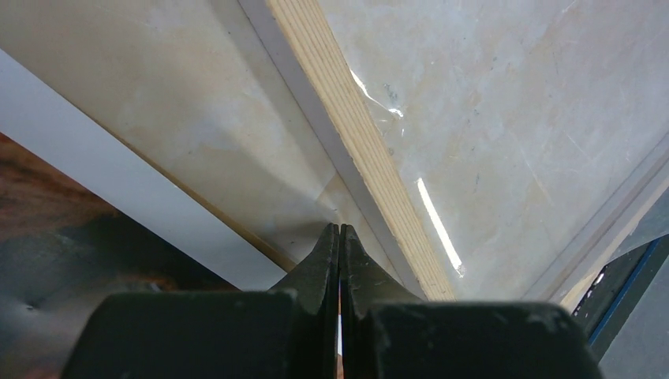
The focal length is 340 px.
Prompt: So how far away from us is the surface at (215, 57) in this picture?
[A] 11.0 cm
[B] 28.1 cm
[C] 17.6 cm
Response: [A]

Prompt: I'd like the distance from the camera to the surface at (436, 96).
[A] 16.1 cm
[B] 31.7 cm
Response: [A]

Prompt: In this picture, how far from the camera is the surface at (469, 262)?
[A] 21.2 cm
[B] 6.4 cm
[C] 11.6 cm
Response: [A]

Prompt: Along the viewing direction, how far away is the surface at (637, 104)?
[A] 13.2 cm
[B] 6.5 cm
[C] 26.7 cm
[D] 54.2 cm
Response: [C]

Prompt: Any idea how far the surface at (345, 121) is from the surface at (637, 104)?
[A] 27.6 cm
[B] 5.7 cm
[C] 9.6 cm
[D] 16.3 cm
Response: [A]

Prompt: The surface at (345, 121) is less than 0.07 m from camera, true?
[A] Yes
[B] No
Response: [B]

